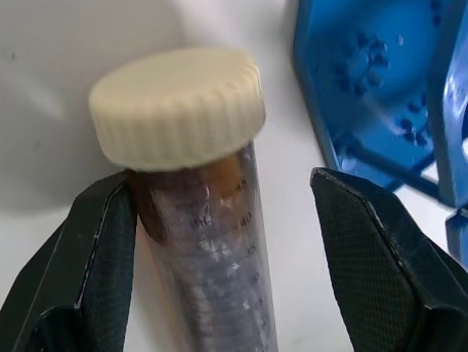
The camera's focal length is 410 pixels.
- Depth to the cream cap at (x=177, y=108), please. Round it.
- The range from the camera to the cream cap at (x=177, y=108) is 8cm.
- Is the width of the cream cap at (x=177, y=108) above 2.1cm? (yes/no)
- yes
